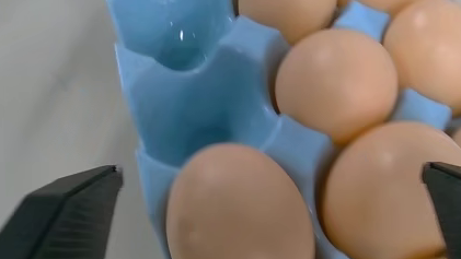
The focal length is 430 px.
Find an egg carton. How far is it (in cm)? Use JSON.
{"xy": [214, 94], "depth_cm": 16.1}
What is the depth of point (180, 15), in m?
0.186
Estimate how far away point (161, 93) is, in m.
0.151
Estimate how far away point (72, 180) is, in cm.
8.4
